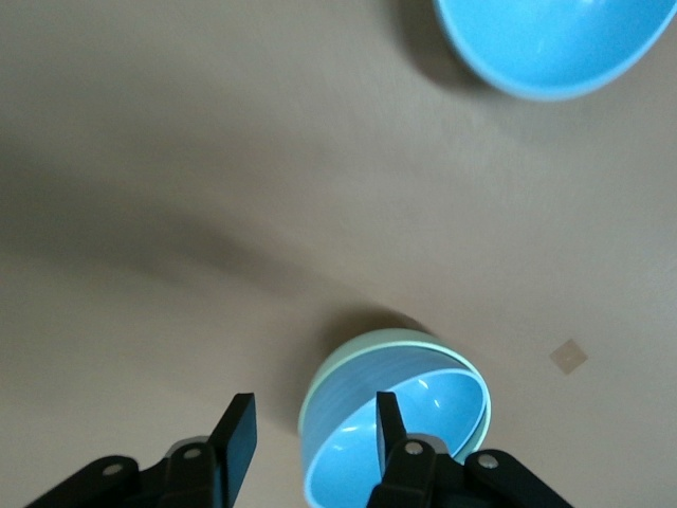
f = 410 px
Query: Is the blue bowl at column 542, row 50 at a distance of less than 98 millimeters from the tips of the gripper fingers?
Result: No
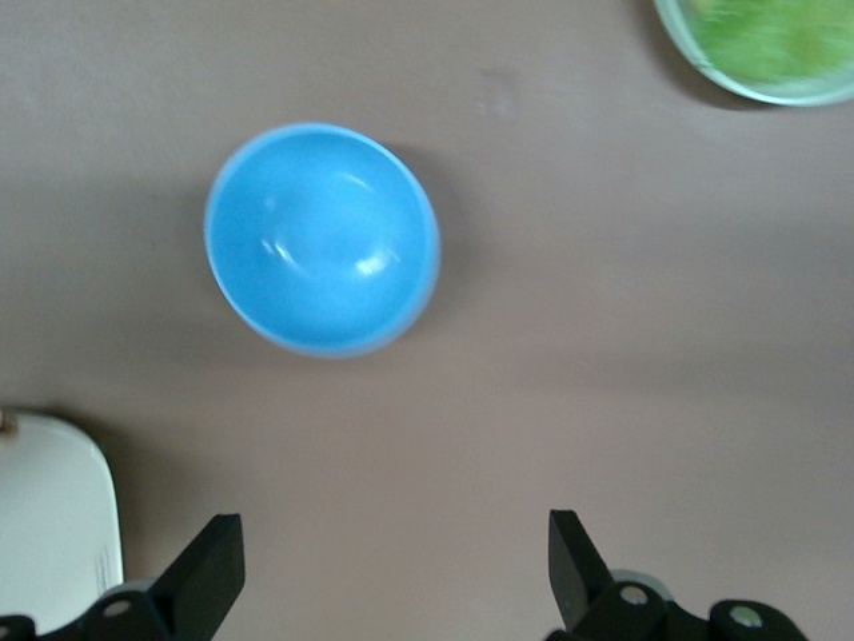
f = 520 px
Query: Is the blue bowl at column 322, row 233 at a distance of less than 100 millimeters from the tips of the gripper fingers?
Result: No
